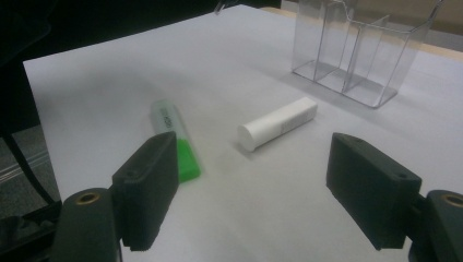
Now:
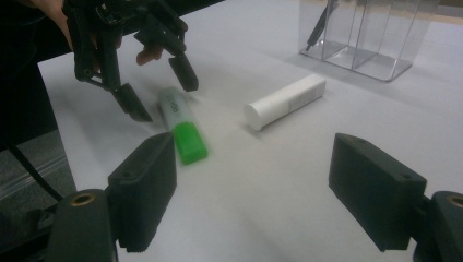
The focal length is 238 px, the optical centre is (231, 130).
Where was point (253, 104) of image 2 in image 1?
[247, 125]
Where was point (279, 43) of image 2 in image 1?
[272, 59]
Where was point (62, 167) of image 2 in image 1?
[41, 167]
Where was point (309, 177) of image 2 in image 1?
[299, 202]
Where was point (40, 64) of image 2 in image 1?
[26, 64]
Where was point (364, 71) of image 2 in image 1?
[353, 96]
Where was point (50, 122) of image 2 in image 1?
[30, 120]
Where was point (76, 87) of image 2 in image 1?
[64, 93]
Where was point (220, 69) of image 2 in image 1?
[213, 83]
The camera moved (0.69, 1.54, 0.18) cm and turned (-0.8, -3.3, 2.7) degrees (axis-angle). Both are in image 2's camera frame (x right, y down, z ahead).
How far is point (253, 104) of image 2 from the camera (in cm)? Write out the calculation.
Same point in image 1: (247, 125)
Lens distortion: small
Corrected for the turn = (247, 125) rotated by (0.8, 3.3, -2.7) degrees = (261, 121)
Shift in y = 121 - 104 = 17 px
Pixels from centre = 121 - 130 = -9 px
Depth = (focal length * move down - pixels from centre * move ahead) / shift = (238 * 1.54 - (-9) * 0.18) / 17 = (366.52 - (-1.62)) / 17 = 368.14 / 17 = 21.7 cm
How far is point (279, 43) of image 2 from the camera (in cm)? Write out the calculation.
Same point in image 1: (272, 59)
Lens distortion: small
Corrected for the turn = (272, 59) rotated by (0.8, 3.3, -2.7) degrees = (283, 52)
Shift in y = 52 - 43 = 9 px, too small to triangulate
Depth: about 36.7 cm
